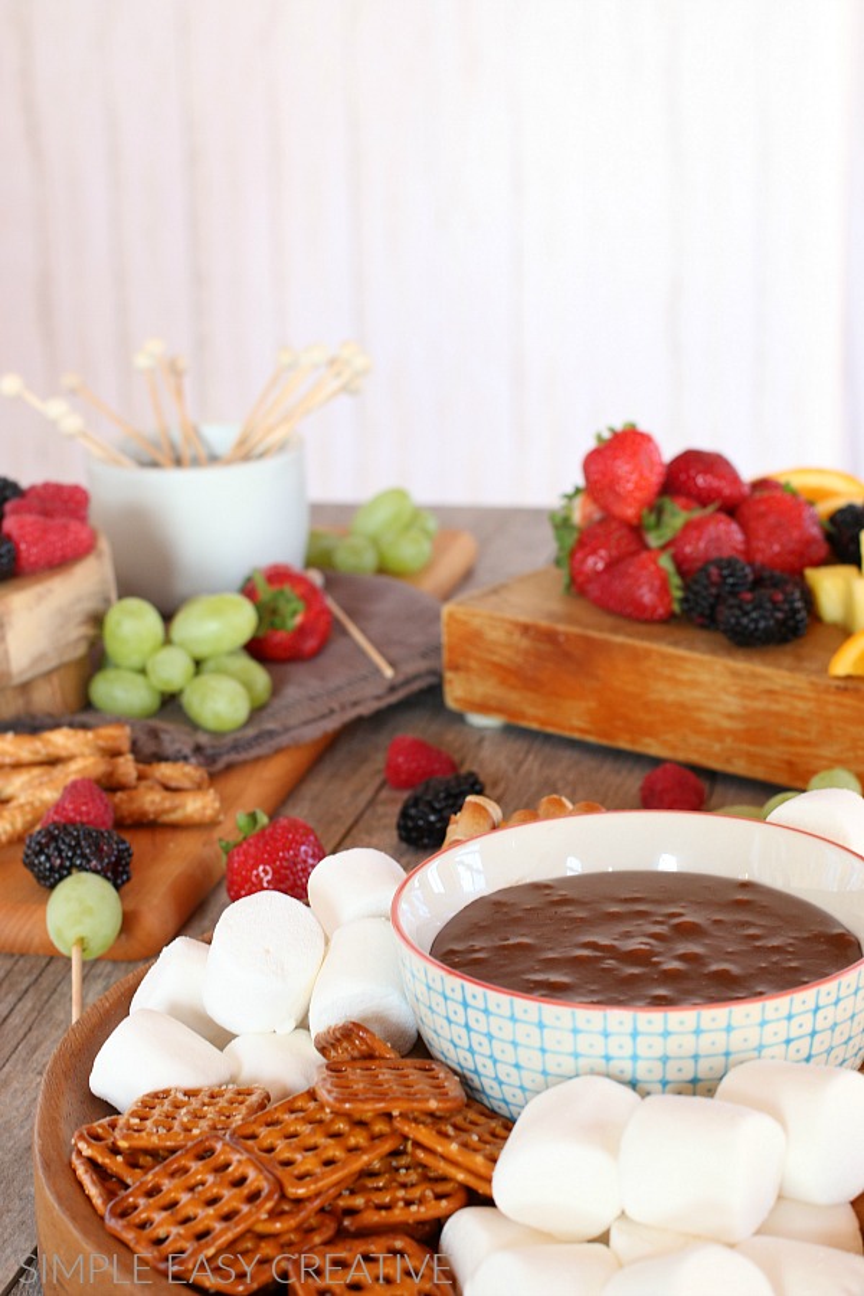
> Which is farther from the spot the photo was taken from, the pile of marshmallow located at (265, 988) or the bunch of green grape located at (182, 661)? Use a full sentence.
Of the pile of marshmallow located at (265, 988) and the bunch of green grape located at (182, 661), the more distant from the viewpoint is the bunch of green grape.
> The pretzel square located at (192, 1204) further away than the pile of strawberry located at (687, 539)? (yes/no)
no
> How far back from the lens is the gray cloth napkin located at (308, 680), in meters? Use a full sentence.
The depth of the gray cloth napkin located at (308, 680) is 1.047 meters.
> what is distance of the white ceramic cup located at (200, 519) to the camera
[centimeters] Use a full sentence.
In this image, the depth of the white ceramic cup located at (200, 519) is roughly 110.6 centimeters.
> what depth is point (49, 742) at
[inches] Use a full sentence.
From the viewpoint of this photo, point (49, 742) is 36.9 inches away.
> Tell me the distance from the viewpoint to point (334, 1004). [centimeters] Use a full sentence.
Point (334, 1004) appears at a camera distance of 69.6 centimeters.
